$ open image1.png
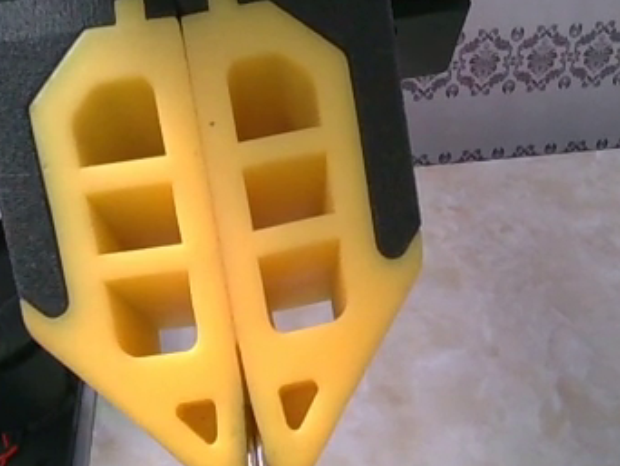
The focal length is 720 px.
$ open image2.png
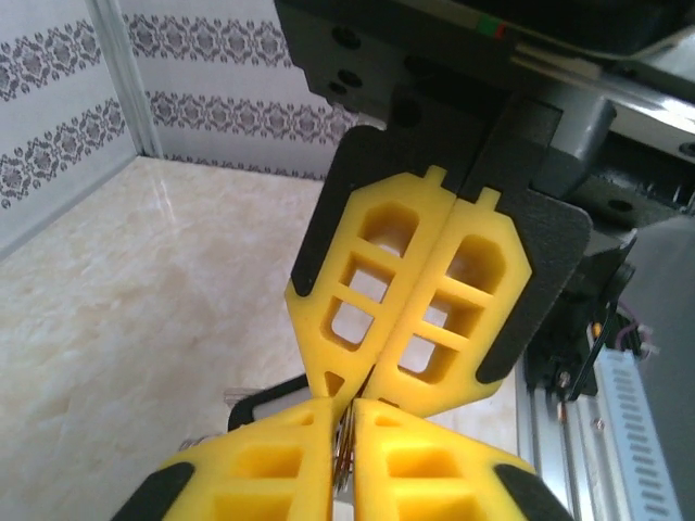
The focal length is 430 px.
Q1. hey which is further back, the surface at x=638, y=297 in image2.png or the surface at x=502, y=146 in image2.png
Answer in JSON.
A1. {"answer": "surface at x=638, y=297 in image2.png"}

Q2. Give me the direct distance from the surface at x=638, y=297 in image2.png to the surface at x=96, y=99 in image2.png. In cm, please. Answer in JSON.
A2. {"answer_cm": 92.8}

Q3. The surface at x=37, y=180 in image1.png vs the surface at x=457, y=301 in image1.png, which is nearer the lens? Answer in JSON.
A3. {"answer": "surface at x=37, y=180 in image1.png"}

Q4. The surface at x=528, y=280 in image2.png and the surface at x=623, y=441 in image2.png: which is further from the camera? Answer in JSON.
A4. {"answer": "surface at x=623, y=441 in image2.png"}

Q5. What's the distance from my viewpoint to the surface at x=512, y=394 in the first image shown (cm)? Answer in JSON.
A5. {"answer_cm": 46.6}

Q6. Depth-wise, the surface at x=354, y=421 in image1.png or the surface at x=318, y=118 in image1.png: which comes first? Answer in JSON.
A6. {"answer": "surface at x=318, y=118 in image1.png"}

